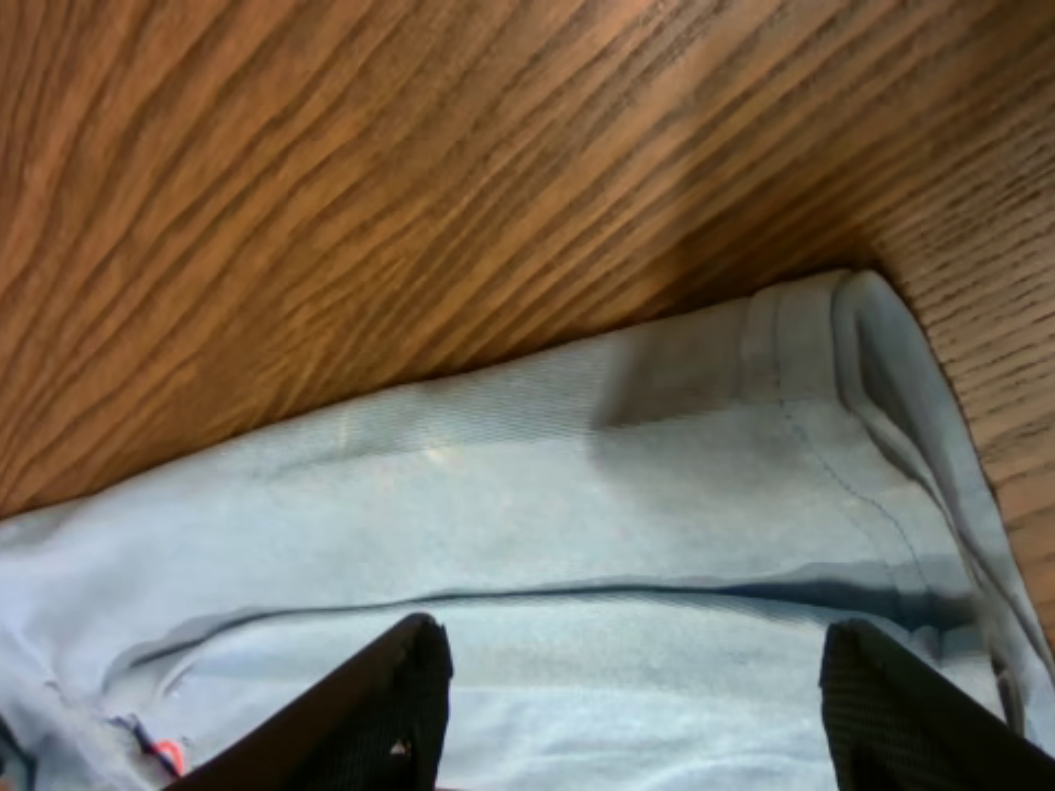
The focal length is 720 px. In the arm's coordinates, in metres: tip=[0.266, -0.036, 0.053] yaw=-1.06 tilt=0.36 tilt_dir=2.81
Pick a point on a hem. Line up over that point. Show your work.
Hem: pixel (860, 374)
Going straight down, the gripper lands at: (714, 400)
Offset right in the picture ≈ 0.025 m
Offset up in the picture ≈ 0.011 m
Picture right, in the arm's axes = (cos(yaw), sin(yaw)) = (cos(-1.06), sin(-1.06)) = (0.489, -0.872)
Picture up, in the arm's axes = (-sin(yaw), cos(yaw)) = (0.872, 0.489)
Move = offset right * picture right + offset up * picture up = 0.025 * (0.489, -0.872) + 0.011 * (0.872, 0.489) = (0.022, -0.016) m
Goal = tip + move = (0.266, -0.036) + (0.022, -0.016) = (0.288, -0.052) m
Distance to move = sqrt(0.022^2 + (-0.016)^2) = 0.027 m
Lined up already (within 0.02 m)? 0.027 >= 0.02, so no
